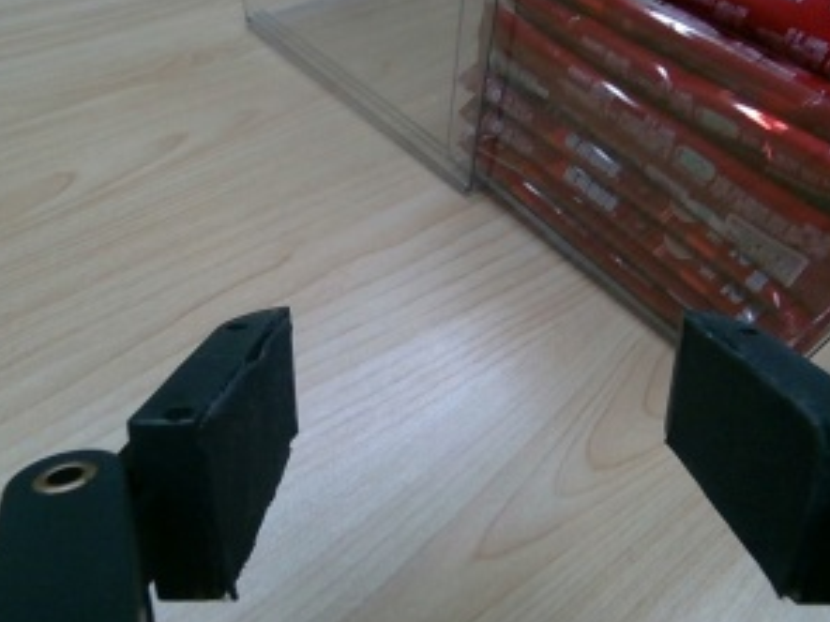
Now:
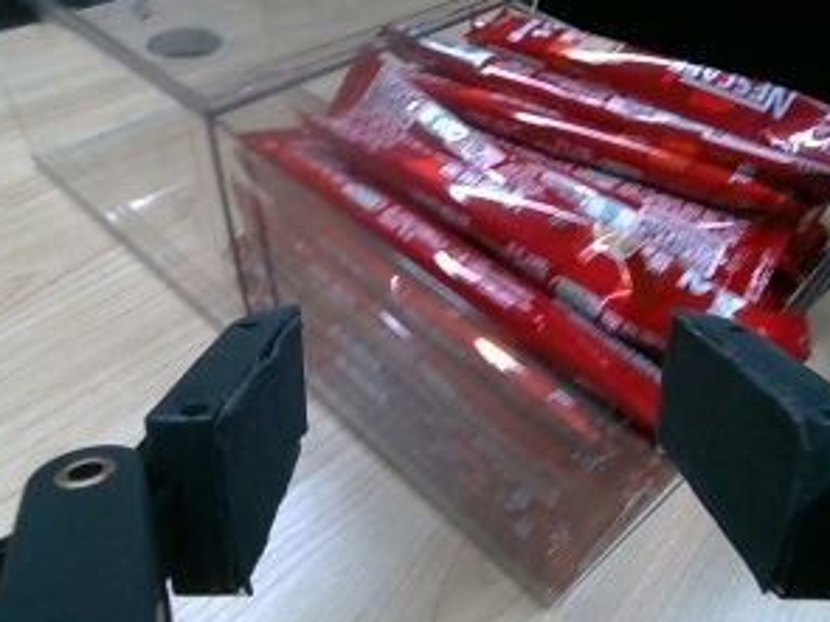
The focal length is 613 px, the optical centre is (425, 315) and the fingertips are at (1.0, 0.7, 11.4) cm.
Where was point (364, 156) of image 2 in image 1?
out of view
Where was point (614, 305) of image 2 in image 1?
out of view
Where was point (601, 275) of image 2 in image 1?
out of view
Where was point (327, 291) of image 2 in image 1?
[583, 94]
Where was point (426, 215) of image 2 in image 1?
[700, 11]
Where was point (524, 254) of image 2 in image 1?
[803, 39]
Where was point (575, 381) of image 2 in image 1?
out of view
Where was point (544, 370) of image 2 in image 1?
[821, 134]
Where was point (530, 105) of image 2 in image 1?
out of view
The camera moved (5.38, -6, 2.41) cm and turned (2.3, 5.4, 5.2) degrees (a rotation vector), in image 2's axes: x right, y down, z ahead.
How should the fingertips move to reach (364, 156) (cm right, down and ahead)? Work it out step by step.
In image 1: out of view, so can't triangulate
Depth ≈ 17.0 cm
Right of the camera = (x − centre x) × depth / focal length = (364 − 425) × 17.0 / 613 = -1.7 cm
Down from the camera = (y − centre y) × depth / focal length = (156 − 315) × 17.0 / 613 = -4.4 cm
Offset = (right, down, depth) − fingertips = (-1.7, -4.4, 17.0) − (1.0, 0.7, 11.4) = (-2.7, -5.1, 5.6) cm
Between the fingers? no
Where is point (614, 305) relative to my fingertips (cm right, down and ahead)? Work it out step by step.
In image 1: out of view, so can't triangulate
Depth ≈ 13.9 cm
Right of the camera = (x − centre x) × depth / focal length = (614 − 425) × 13.9 / 613 = 4.3 cm
Down from the camera = (y − centre y) × depth / focal length = (305 − 315) × 13.9 / 613 = -0.2 cm
Offset = (right, down, depth) − fingertips = (4.3, -0.2, 13.9) − (1.0, 0.7, 11.4) = (3.3, -0.9, 2.5) cm
Between the fingers? no
